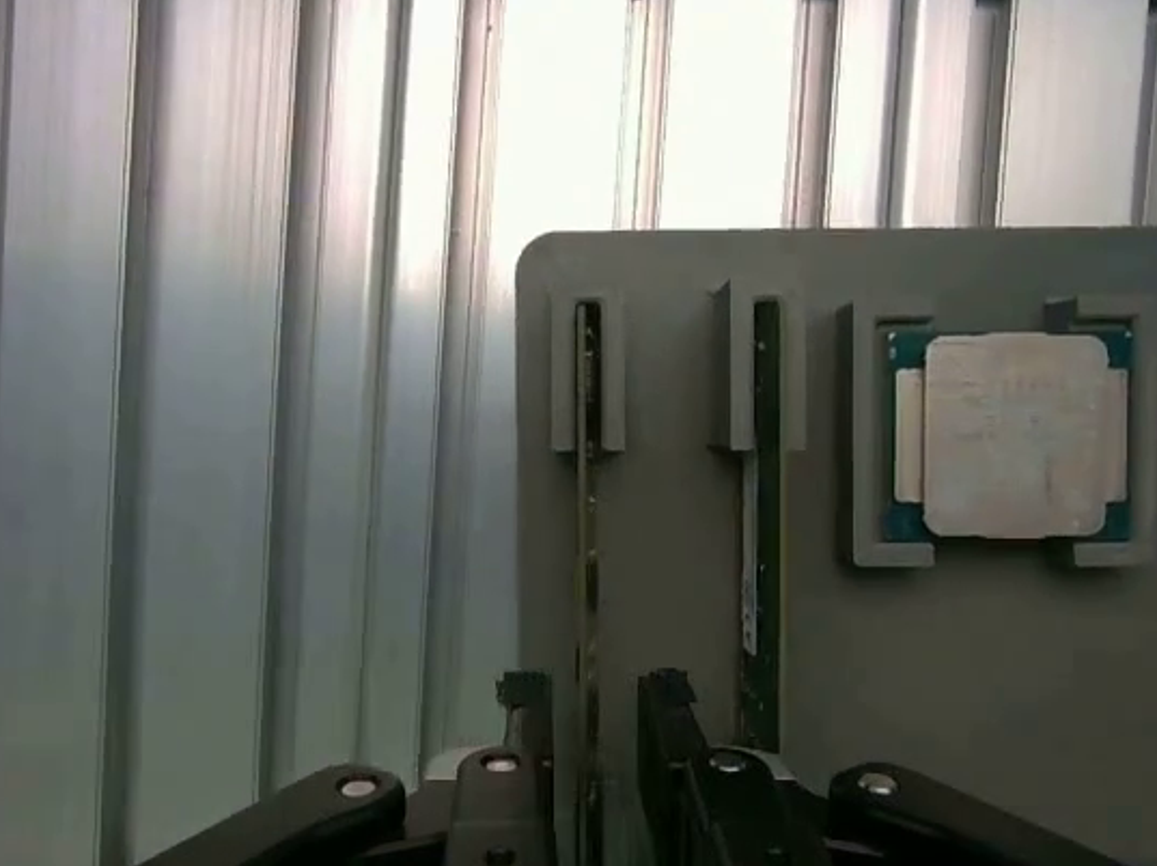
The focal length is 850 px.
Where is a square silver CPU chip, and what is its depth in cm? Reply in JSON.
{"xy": [1018, 403], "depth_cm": 17.7}
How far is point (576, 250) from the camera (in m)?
0.195
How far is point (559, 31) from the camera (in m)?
0.201
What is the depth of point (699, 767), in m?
0.107
